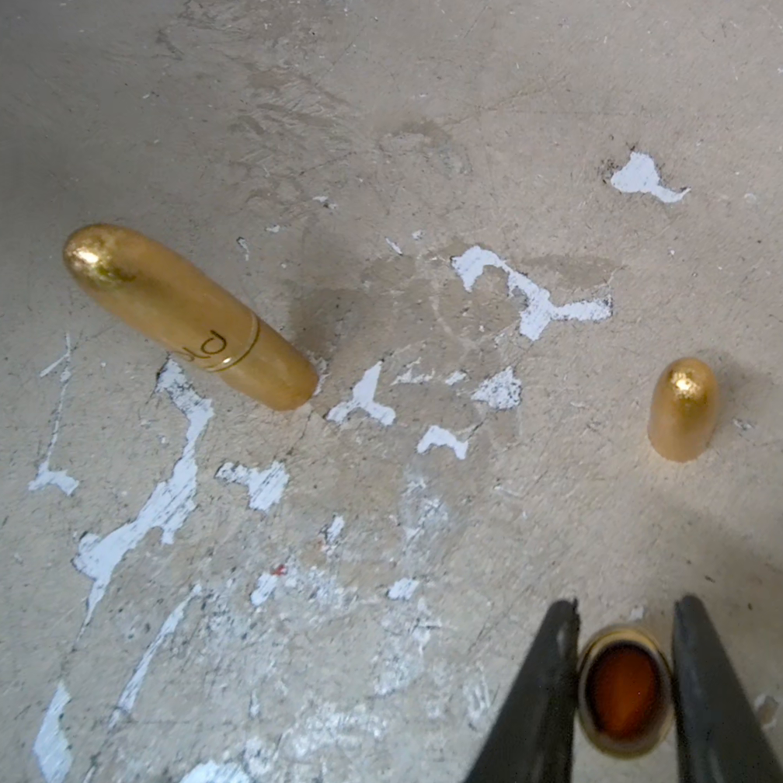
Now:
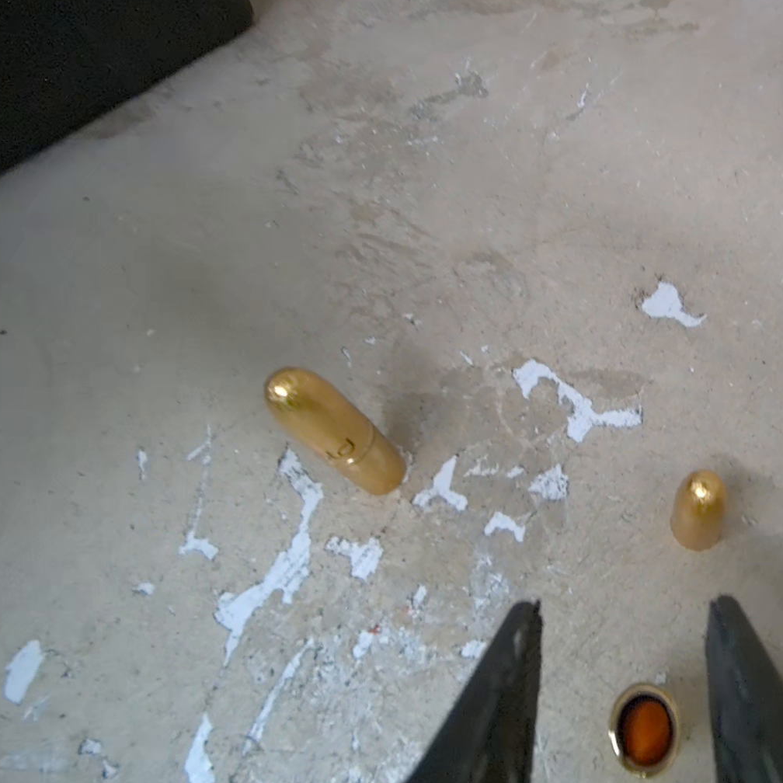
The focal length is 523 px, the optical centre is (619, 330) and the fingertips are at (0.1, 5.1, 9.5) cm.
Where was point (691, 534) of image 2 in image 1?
[673, 443]
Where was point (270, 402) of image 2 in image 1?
[76, 274]
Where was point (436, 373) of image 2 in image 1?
[356, 264]
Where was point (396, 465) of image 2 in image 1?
[304, 374]
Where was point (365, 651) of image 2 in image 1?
[267, 597]
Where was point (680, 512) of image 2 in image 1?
[659, 417]
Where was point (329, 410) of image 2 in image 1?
[182, 294]
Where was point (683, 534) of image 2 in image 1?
[663, 443]
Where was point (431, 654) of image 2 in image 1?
[350, 597]
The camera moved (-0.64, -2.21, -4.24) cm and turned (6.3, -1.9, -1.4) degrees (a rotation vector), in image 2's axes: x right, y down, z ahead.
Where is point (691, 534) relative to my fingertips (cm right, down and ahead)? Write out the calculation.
In image 1: (673, 443)
Lens distortion: small, but non-square pixels can throw off triangulation
Depth ≈ 18.7 cm
Right of the camera ≈ 2.6 cm
Down from the camera ≈ 6.8 cm
From the fingertips = (right, down, depth) - fingertips = (2.6, 6.8, 18.7) - (0.1, 5.1, 9.5) = (2.5, 1.7, 9.2) cm
Between the fingers? no
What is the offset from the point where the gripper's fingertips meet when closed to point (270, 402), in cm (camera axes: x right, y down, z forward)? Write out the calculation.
In image 1: (76, 274)
Lens distortion: small
Corrected for the turn = (76, 274) rotated by (-6.3, 1.9, 1.4) degrees = (115, 320)
Parallax in x = 115 - 270 = -155 px
Pixels from centre = 115 - 619 = -504 px
Depth = (focal length × move right - pixels from centre × move ahead) / parallax = (523 × (-0.64) - (-504) × (-4.24)) / (-155) = (-334.72 - 2136.96) / (-155) = -2471.68 / (-155) = 15.9 cm
Right of the camera = (x - centre x) × depth / focal length = (270 - 619) × 15.9 / 523 = -10.6 cm
Down from the camera = (y - centre y) × depth / focal length = (402 - 330) × 15.9 / 523 = 2.2 cm
From the fingertips = (right, down, depth) - fingertips = (-10.6, 2.2, 15.9) - (0.1, 5.1, 9.5) = (-10.7, -2.9, 6.4) cm
Between the fingers? no
